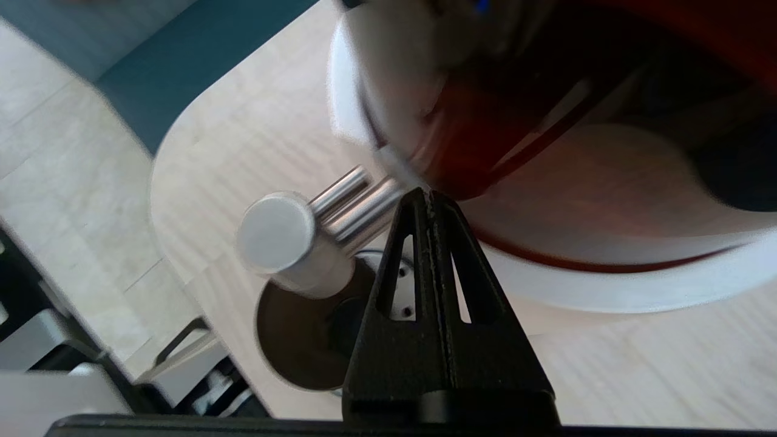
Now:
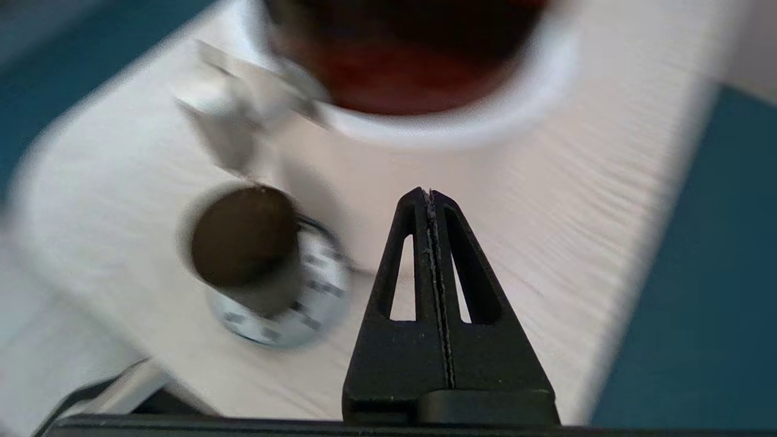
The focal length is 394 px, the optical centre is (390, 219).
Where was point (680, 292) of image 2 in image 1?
out of view
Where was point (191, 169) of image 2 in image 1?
[304, 160]
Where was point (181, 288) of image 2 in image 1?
hidden
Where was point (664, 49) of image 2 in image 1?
out of view
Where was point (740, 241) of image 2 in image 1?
out of view
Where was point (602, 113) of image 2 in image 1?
out of view
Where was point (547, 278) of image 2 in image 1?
[711, 390]
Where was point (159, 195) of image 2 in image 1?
[270, 185]
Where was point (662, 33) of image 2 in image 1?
out of view
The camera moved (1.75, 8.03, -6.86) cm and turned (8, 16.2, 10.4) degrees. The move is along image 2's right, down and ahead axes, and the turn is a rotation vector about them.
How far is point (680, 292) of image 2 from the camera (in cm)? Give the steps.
Match in image 1: out of view, so can't triangulate
Depth by eye ≈ 75.6 cm
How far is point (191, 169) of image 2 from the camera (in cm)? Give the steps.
Match in image 1: (304, 160)
Lens distortion: small
With the camera's turn undone = (304, 160) rotated by (-8, -16.2, -10.4) degrees = (172, 241)
Shift in y = 241 − 169 = 72 px
Pixels from centre = 241 − 219 = 22 px
Depth = (focal length × move down − pixels from centre × move ahead) / shift = (394 × 8.03 − 22 × (-6.86)) / 72 = (3163.82 − (-150.92)) / 72 = 3314.74 / 72 = 46.0 cm
